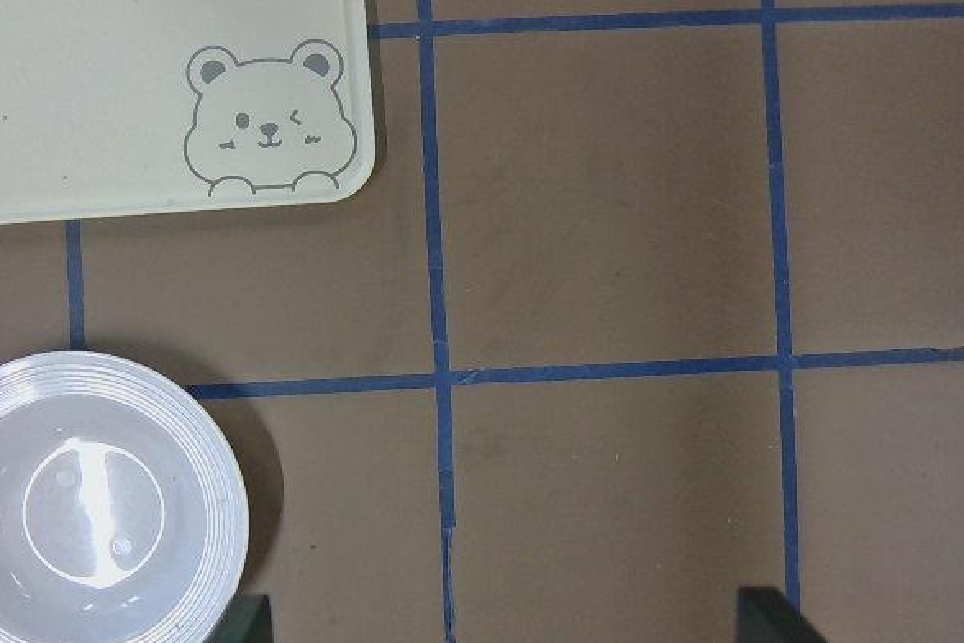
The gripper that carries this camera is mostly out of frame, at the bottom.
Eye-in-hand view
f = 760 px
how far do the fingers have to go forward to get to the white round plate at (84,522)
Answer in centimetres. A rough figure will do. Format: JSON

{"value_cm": 35}

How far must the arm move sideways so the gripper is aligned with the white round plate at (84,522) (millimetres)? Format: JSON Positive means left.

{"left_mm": 256}

